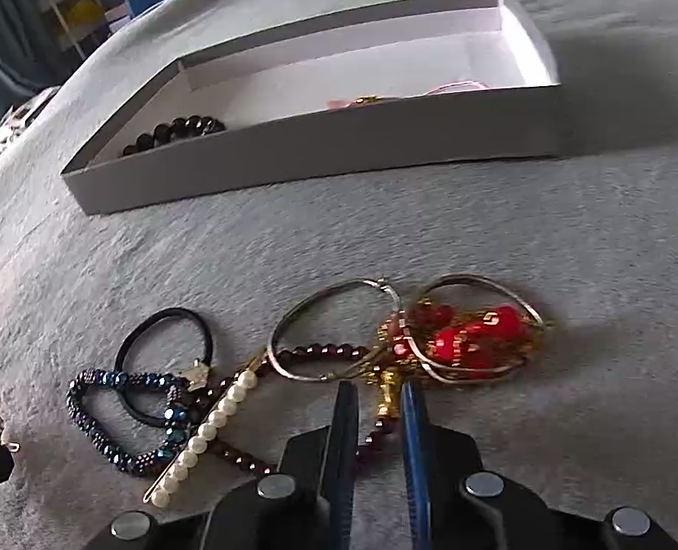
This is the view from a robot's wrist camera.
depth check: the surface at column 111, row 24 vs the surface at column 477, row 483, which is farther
The surface at column 111, row 24, I'd say.

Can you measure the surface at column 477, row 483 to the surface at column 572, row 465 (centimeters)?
About 5.4 centimetres, straight-line.

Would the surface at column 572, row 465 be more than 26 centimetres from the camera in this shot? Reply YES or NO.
NO

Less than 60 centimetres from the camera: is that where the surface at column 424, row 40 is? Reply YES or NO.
YES

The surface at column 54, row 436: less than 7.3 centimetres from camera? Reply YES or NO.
NO

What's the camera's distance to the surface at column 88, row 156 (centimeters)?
Roughly 28.3 centimetres from the viewpoint.

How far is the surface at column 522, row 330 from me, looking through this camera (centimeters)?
I'd say 13.3 centimetres.

